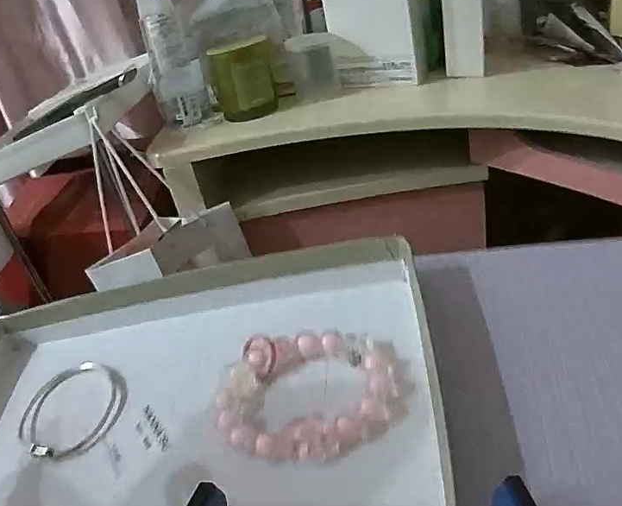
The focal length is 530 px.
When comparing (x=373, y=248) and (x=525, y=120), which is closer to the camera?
(x=373, y=248)

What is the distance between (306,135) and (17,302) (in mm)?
508

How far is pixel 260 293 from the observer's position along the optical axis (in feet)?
1.038

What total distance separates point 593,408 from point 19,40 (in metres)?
1.083

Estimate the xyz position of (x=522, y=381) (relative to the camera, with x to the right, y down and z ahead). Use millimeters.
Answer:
(98, 57, 228)

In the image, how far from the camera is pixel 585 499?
0.561 ft

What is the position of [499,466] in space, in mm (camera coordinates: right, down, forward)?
(77, 86, 195)

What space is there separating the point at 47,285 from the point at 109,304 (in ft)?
1.487

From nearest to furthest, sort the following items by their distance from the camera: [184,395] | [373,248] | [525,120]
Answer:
[184,395] < [373,248] < [525,120]

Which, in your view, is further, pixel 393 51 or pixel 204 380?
pixel 393 51

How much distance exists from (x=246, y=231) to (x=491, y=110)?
0.336 meters

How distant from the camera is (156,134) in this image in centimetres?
67.0

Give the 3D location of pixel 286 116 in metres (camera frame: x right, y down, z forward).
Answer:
(-0.031, -0.167, 0.634)

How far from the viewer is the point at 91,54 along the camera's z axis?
871 mm

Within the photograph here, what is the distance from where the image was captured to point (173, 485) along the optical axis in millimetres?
223

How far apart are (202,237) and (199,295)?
0.321m

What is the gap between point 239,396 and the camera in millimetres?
254

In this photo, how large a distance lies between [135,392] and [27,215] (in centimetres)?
53.5

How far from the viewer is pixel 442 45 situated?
66.0 cm

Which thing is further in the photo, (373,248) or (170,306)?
(170,306)

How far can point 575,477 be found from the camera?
0.181 m

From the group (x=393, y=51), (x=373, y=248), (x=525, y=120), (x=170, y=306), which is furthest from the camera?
(x=393, y=51)

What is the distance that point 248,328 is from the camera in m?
0.300
